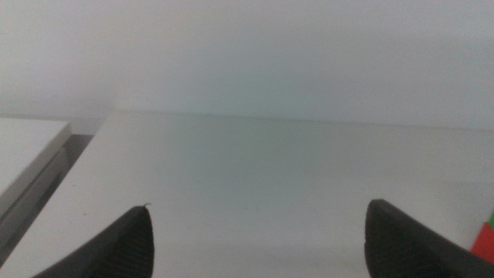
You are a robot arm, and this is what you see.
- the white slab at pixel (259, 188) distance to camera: 17.9 in
